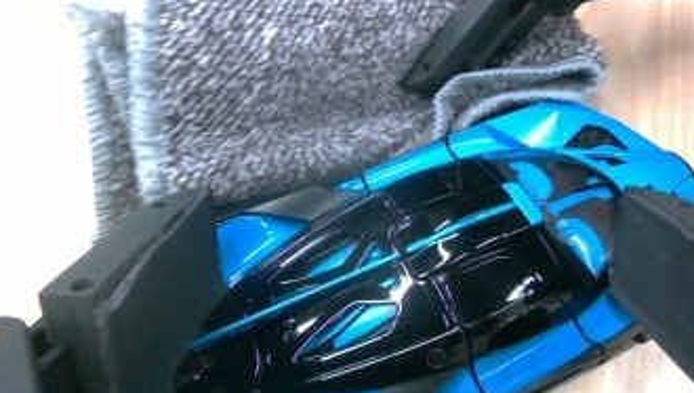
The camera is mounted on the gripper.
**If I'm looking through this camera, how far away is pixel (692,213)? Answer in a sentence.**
It's roughly 7.2 cm from the lens.

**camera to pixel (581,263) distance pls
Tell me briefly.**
Estimated at 9.9 cm.

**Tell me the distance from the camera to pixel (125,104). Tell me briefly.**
Around 10.4 cm.

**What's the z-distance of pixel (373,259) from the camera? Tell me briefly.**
10.1 cm from the camera.

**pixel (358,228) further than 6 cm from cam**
yes

